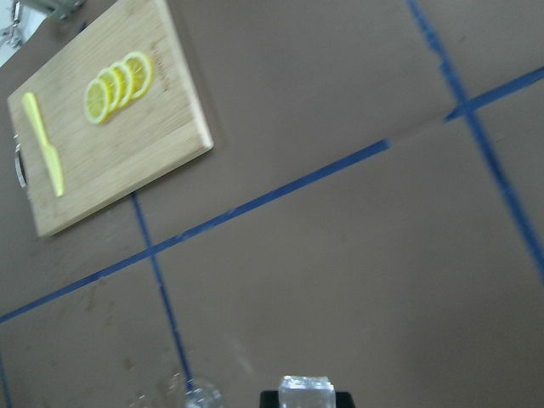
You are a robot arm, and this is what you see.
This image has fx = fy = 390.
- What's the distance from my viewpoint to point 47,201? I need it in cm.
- 57.9cm
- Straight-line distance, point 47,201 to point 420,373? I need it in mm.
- 540mm
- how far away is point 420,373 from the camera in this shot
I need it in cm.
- 35.7cm
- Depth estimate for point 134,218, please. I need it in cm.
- 51.9cm
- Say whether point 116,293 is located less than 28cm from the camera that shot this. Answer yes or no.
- no
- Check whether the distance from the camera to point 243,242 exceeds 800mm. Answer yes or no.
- no
